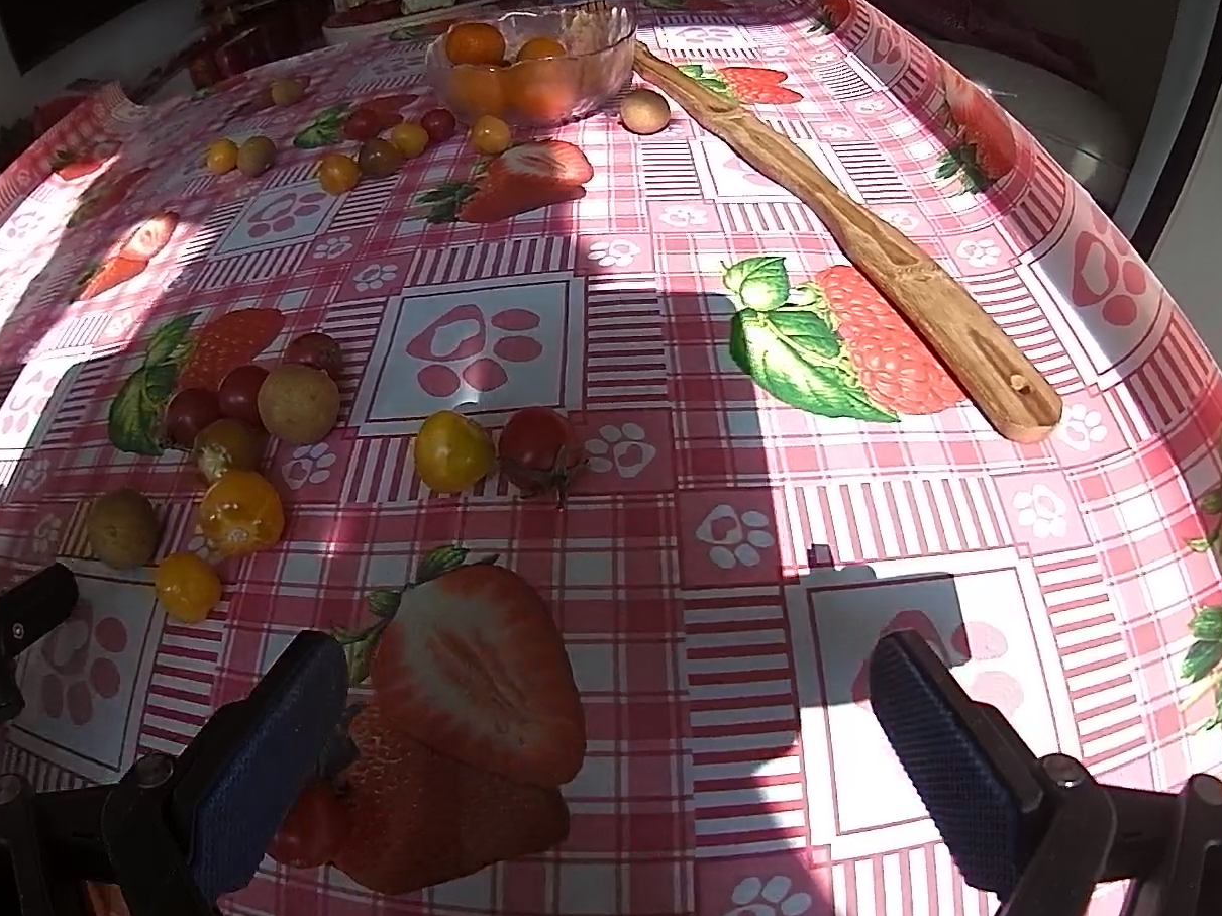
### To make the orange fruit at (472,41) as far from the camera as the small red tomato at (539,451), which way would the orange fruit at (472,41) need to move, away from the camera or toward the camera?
Toward the camera

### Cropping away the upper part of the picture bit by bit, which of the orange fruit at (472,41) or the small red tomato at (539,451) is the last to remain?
The small red tomato

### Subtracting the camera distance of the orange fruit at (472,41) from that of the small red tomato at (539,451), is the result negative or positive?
Negative

